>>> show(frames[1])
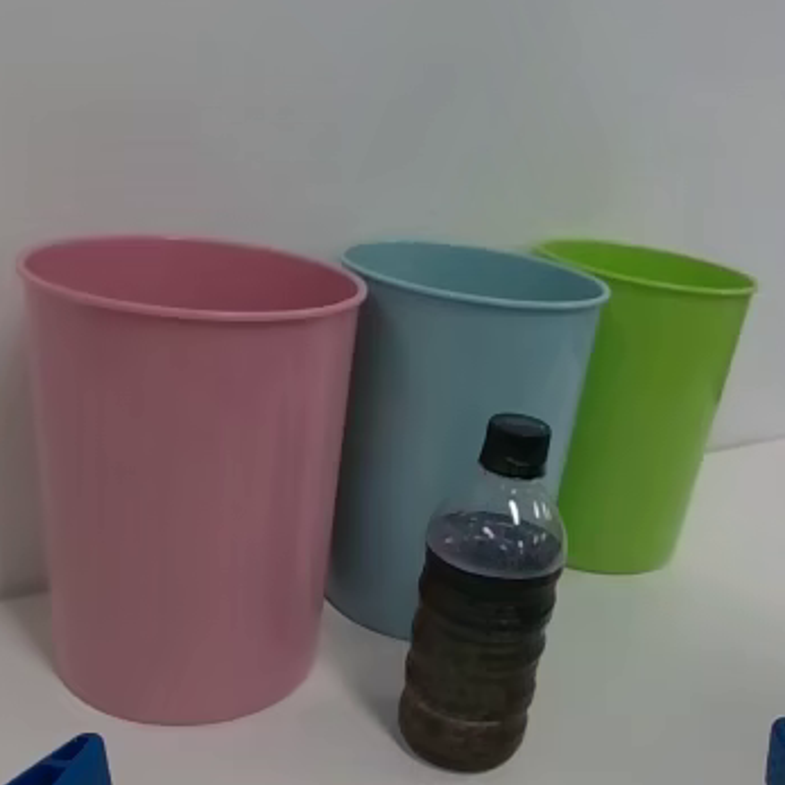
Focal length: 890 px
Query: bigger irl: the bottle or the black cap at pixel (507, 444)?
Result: The bottle
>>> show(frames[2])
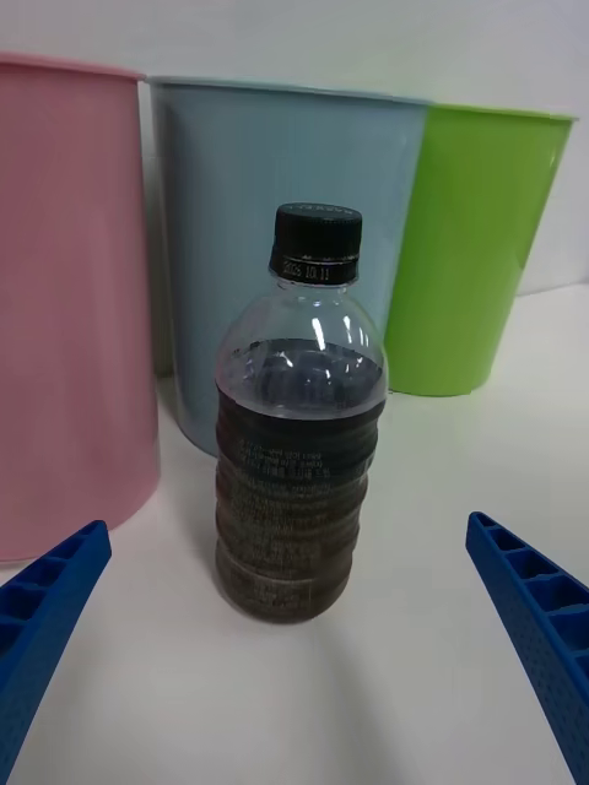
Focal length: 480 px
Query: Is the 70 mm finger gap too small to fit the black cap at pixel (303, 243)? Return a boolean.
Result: False
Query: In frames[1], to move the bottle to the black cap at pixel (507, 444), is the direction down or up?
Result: Up
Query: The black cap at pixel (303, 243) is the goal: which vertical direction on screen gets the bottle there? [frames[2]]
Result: Up
